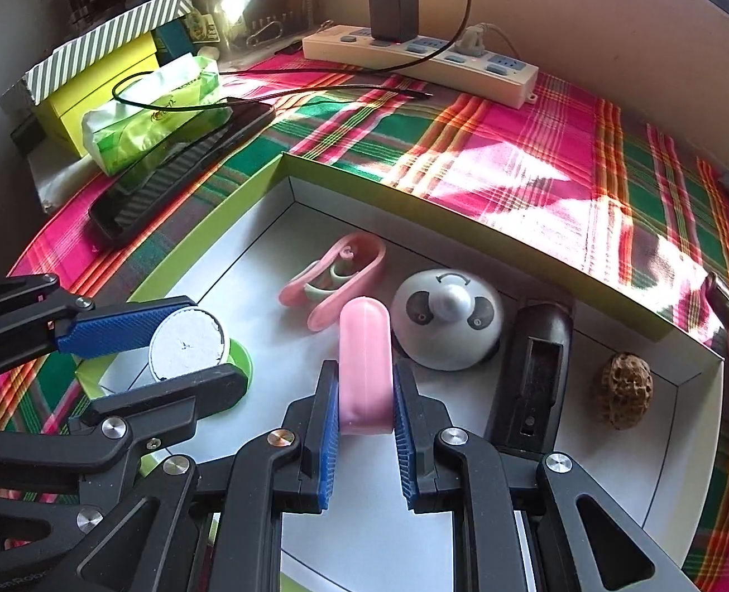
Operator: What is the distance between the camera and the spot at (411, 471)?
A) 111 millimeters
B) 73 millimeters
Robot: B
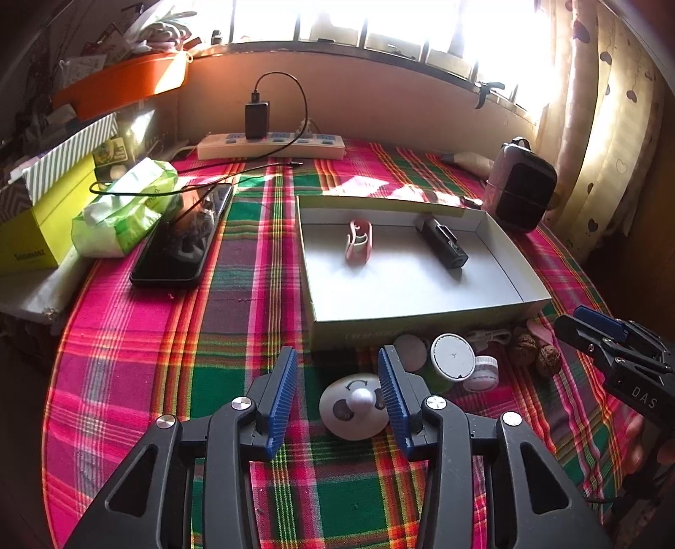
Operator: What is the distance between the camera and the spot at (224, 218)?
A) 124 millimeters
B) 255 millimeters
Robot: B
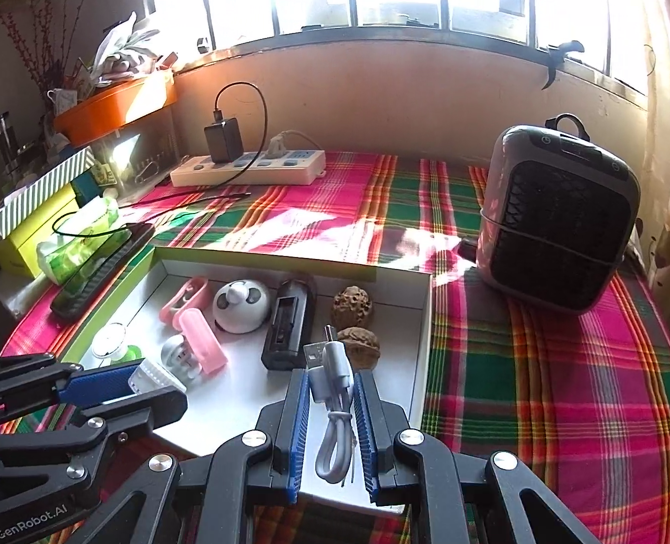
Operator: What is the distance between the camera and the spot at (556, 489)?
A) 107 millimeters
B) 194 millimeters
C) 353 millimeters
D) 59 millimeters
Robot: A
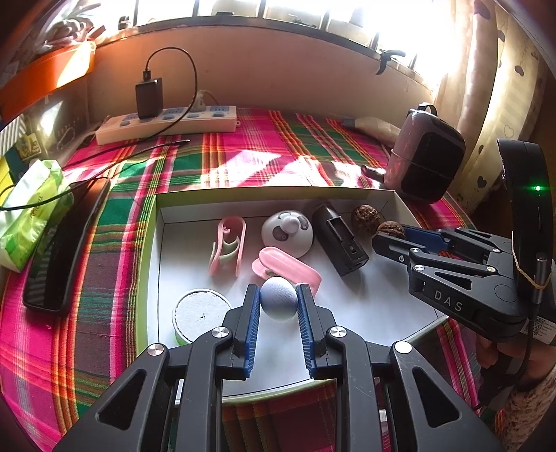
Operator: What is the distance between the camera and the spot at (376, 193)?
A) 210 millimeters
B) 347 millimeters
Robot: A
